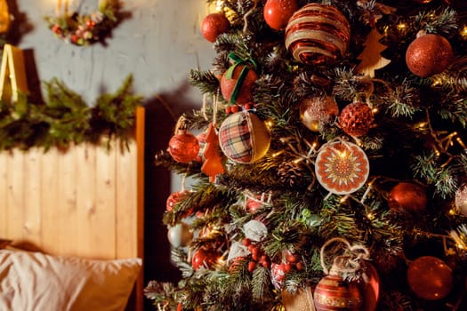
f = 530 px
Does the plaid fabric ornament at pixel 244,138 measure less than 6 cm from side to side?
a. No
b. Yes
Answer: a. No
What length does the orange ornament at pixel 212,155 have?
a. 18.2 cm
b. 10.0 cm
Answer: b. 10.0 cm
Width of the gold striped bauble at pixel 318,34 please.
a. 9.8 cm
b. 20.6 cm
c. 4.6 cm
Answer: a. 9.8 cm
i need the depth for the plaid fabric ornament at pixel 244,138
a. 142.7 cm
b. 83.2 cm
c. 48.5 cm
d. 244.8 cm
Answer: b. 83.2 cm
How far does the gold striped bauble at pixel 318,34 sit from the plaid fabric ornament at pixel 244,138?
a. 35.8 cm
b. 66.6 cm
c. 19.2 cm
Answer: c. 19.2 cm
